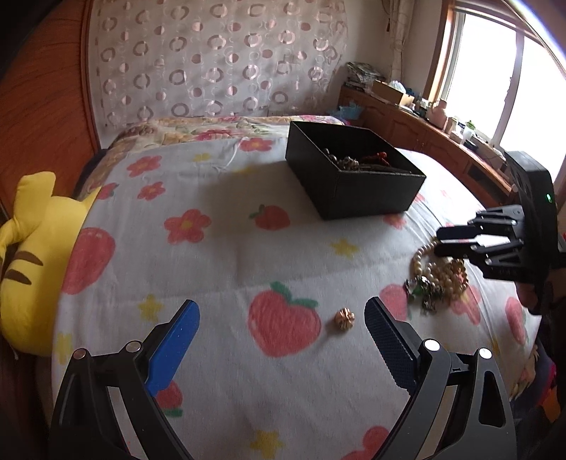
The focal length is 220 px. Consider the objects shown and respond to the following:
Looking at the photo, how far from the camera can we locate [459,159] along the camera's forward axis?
3.153ft

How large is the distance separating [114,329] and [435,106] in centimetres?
201.6

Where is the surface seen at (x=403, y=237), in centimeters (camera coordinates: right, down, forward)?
(13.1, -0.4, 21.1)

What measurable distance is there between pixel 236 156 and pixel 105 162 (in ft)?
2.67

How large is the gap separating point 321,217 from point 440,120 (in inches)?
69.82

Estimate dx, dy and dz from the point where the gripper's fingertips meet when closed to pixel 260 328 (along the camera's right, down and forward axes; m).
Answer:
(-0.014, 0.022, 0.003)

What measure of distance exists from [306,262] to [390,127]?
1.78 m

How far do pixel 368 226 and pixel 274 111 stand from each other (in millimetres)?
2063

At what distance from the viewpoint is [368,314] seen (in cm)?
10.4

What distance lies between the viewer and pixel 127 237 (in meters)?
0.17

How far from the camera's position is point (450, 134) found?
1051mm

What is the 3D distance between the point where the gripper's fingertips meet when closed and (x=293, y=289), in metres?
0.03

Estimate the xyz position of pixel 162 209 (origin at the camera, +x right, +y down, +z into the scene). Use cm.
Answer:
(-12.1, -3.2, 19.4)

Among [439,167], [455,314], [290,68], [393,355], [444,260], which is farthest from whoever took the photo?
[290,68]

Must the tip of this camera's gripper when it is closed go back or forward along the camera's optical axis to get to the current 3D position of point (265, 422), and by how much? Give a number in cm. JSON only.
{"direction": "back", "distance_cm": 3.8}

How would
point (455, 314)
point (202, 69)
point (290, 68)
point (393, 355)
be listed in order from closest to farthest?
point (393, 355) → point (455, 314) → point (202, 69) → point (290, 68)

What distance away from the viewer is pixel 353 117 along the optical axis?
5.399ft

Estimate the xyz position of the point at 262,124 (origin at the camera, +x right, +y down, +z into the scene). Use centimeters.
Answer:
(-11.7, -67.2, 112.3)

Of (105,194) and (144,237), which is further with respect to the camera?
(105,194)

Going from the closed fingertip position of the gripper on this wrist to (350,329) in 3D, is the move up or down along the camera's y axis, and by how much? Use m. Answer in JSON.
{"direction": "down", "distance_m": 0.027}

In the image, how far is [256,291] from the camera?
151 mm

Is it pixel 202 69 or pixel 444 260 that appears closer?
pixel 444 260

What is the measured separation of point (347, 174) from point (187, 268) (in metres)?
0.15

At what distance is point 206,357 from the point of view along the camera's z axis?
0.12m

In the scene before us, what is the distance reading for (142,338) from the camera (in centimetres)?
11.3

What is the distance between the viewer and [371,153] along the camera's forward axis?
0.911ft
